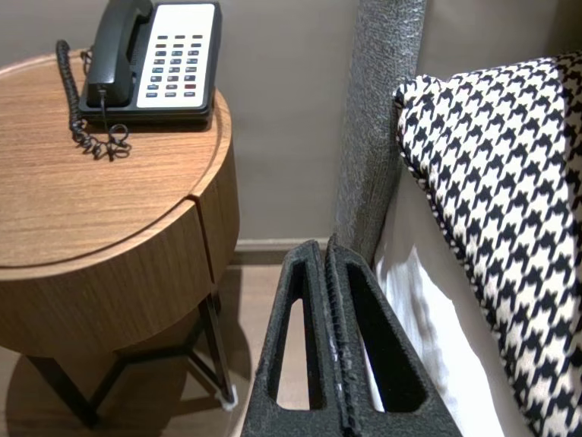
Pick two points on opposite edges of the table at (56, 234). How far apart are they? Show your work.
True size ≈ 57.1 cm
Edge pixels: (41, 55), (71, 411)
Apparent size = sqrt((71 - 41)^2 + (411 - 55)^2) = 357 px
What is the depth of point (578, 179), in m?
0.34
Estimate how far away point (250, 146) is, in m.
0.87
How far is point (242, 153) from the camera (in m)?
0.88
